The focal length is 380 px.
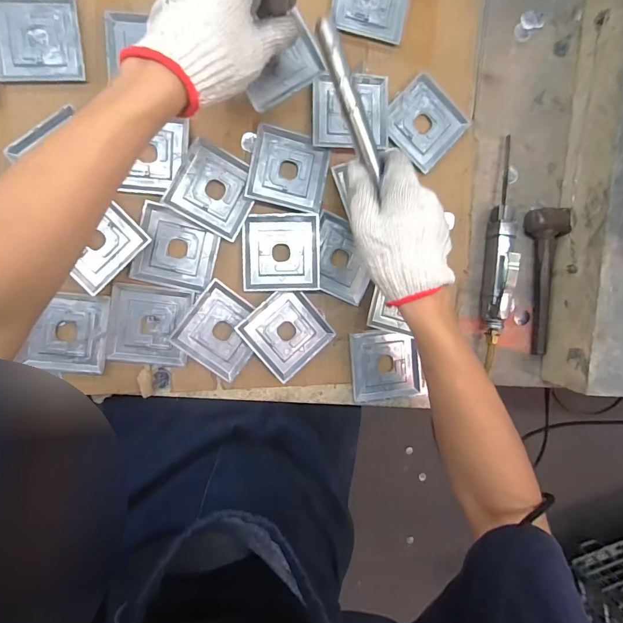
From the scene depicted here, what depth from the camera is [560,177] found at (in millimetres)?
522

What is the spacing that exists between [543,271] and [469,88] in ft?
0.823

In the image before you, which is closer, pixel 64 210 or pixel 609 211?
pixel 64 210

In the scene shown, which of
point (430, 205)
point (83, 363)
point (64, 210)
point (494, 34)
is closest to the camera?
point (64, 210)

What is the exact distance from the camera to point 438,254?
1.152 feet

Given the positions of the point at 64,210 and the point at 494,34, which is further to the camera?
the point at 494,34

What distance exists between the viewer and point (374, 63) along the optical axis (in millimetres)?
459

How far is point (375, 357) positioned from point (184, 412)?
251mm

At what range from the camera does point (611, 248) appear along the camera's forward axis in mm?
451

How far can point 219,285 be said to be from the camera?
44.3 cm

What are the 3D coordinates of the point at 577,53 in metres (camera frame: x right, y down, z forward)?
(0.346, -0.337, 0.505)

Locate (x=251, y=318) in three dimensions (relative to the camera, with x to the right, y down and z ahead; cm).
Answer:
(-7.3, 0.8, 45.1)

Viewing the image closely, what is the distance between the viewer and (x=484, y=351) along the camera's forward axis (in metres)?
0.509

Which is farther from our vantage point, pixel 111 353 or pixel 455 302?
pixel 455 302

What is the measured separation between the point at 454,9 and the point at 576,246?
33.0 centimetres

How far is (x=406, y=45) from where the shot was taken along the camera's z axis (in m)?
0.461

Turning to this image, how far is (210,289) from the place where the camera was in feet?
1.450

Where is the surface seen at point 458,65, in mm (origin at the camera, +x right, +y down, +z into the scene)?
(182, -308, 479)

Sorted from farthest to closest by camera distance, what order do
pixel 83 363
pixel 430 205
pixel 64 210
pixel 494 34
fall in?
1. pixel 494 34
2. pixel 83 363
3. pixel 430 205
4. pixel 64 210

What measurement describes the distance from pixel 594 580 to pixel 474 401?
1218 mm

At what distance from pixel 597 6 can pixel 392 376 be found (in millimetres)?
529

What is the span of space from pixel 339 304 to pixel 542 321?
268mm

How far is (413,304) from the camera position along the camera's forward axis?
0.346 metres
